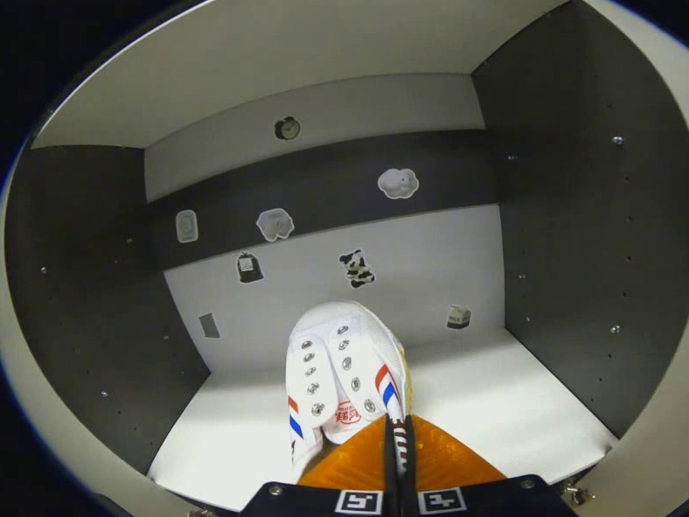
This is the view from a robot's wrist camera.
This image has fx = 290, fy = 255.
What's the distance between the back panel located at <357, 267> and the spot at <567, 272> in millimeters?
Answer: ~251 mm
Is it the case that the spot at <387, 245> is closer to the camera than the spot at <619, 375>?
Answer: nope
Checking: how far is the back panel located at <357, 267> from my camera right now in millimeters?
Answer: 362 mm, roughly.
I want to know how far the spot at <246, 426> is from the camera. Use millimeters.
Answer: 255 mm, roughly.
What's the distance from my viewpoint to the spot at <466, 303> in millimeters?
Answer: 368 mm or so.
